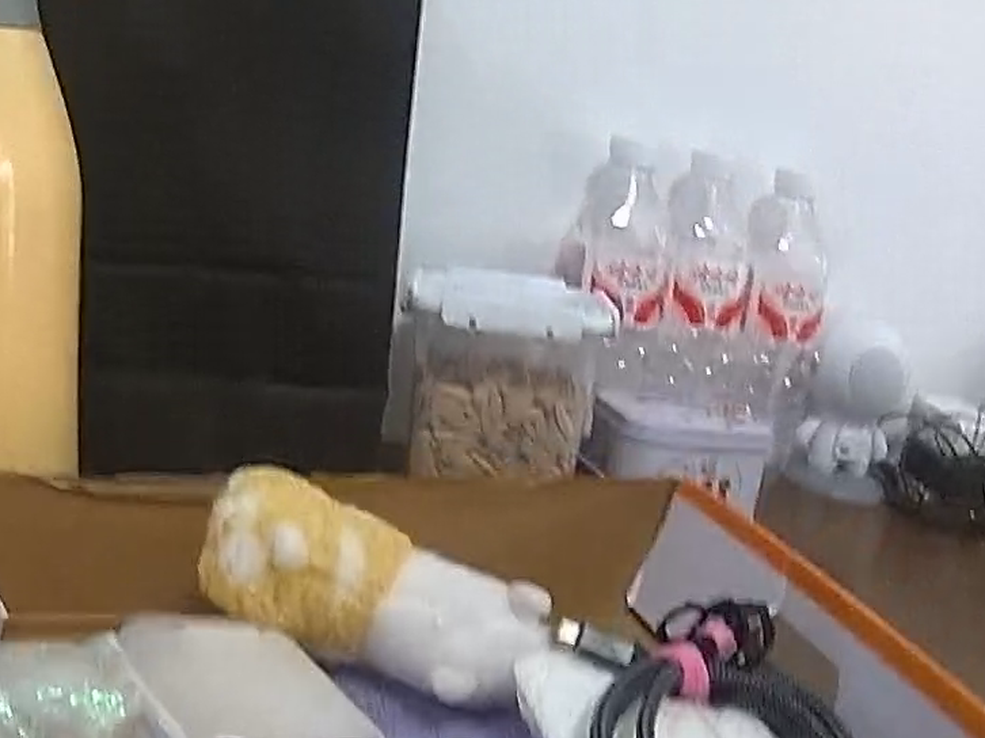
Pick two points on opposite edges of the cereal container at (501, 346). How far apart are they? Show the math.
Real size ≈ 10.2 cm
Edges: (416, 373), (593, 375)
Size in pixels = √((593 - 416)² + (375 - 373)²) = 177 px
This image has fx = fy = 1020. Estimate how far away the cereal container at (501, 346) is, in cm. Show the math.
Distance from the camera = focal length · real size / size in pixels = 1020 · 10.2 / 177 = 58.8 cm
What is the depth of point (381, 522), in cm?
39.2
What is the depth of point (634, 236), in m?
0.639
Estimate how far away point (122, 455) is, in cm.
57.3
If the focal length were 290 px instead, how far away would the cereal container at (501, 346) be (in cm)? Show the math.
Distance from the camera = focal length · real size / size in pixels = 290 · 10.2 / 177 = 16.7 cm
